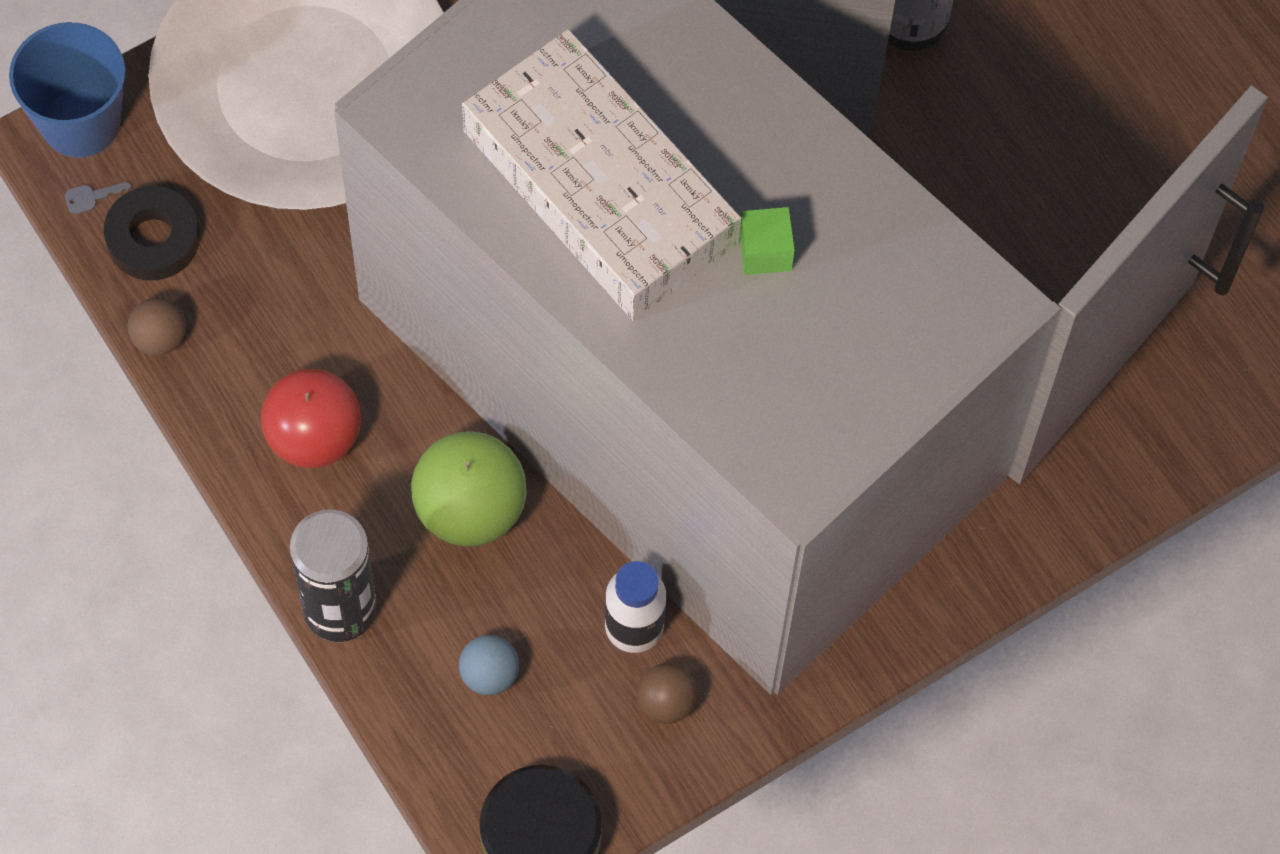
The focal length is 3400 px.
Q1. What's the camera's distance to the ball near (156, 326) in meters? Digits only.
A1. 2.49

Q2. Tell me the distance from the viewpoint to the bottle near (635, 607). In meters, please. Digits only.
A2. 2.37

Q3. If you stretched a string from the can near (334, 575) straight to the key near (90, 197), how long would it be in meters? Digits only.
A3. 0.43

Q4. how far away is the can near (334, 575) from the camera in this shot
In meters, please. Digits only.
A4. 2.32

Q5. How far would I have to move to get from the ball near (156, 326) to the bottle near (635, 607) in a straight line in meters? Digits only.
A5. 0.42

